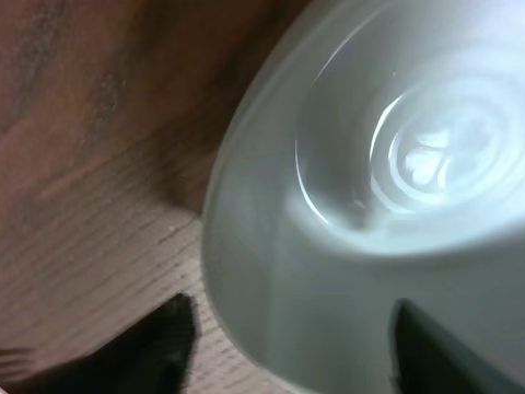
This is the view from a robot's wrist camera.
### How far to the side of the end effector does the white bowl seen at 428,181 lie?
4.6 cm to the right

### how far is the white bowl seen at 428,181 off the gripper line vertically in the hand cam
2.6 cm up

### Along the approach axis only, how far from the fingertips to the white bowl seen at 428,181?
3.8 cm

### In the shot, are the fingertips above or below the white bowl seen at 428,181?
below

